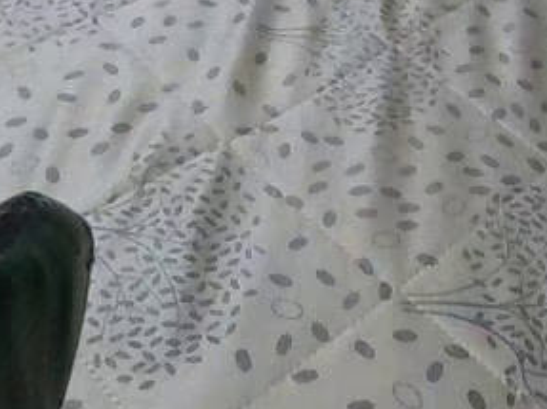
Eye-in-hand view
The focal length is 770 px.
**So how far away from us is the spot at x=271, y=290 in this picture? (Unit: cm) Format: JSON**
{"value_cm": 28.6}

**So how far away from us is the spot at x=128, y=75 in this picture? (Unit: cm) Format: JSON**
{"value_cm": 34.8}

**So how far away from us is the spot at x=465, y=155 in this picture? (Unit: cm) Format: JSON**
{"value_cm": 33.8}

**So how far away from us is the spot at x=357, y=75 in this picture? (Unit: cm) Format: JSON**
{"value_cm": 36.3}

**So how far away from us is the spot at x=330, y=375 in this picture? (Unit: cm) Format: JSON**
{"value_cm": 26.8}

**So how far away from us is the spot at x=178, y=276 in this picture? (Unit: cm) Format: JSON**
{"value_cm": 28.5}

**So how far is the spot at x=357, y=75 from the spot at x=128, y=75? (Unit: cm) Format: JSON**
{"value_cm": 10.5}

